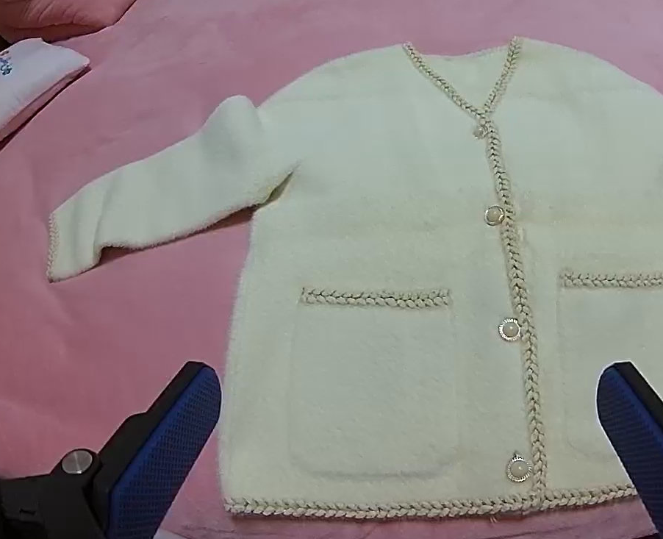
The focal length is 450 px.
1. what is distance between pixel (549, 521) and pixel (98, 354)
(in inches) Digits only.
23.7
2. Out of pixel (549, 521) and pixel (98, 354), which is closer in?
pixel (549, 521)
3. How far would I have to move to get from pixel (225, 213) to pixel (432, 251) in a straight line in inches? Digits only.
11.4
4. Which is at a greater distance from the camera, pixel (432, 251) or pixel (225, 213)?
pixel (225, 213)
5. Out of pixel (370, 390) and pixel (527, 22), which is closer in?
pixel (370, 390)
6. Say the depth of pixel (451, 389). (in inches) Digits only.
18.2
